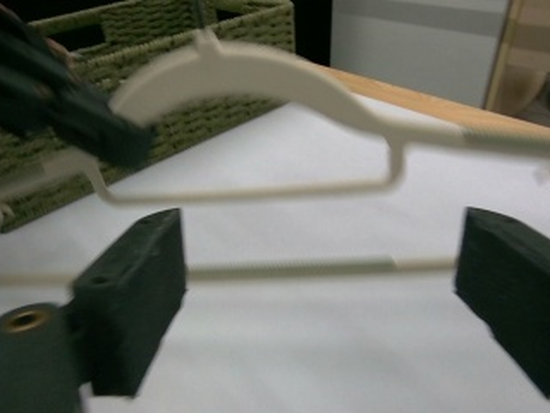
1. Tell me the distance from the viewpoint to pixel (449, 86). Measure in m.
Roughly 1.418 m
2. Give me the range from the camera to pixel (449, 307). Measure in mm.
Roughly 238 mm
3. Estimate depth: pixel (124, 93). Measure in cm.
Roughly 17.3 cm
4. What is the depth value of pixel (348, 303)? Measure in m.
Roughly 0.250 m
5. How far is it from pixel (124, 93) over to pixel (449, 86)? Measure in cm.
Roughly 150.8 cm
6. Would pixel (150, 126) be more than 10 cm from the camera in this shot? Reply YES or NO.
YES
